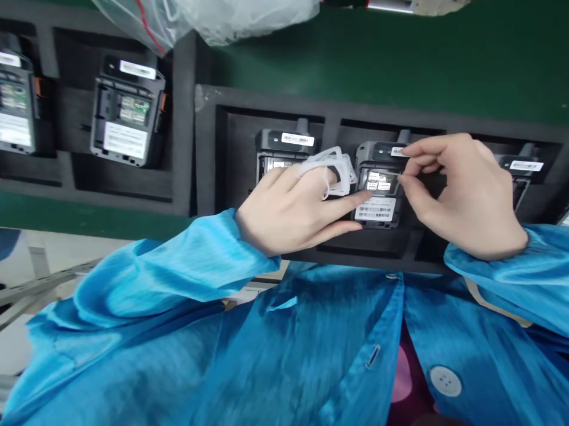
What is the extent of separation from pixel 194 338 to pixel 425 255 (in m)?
0.251

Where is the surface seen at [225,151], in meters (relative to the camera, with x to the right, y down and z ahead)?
(-0.060, -0.088, 0.220)

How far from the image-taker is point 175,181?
0.221 metres

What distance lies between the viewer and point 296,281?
262 mm

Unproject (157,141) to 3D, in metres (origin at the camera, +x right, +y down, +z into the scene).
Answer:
(-0.124, -0.096, 0.221)

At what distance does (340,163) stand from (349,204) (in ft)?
0.166

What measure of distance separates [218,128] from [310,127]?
0.091 meters

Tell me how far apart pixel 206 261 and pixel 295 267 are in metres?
0.235

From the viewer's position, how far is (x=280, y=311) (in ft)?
0.641

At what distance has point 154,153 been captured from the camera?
22.6 centimetres

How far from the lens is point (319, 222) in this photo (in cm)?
15.0

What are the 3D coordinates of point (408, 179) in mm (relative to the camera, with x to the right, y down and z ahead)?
(114, -41, 152)

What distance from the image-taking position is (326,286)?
0.236 metres

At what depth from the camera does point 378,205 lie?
0.622ft

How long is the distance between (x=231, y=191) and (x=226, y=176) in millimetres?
22

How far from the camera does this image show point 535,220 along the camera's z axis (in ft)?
0.553

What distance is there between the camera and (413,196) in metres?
0.147
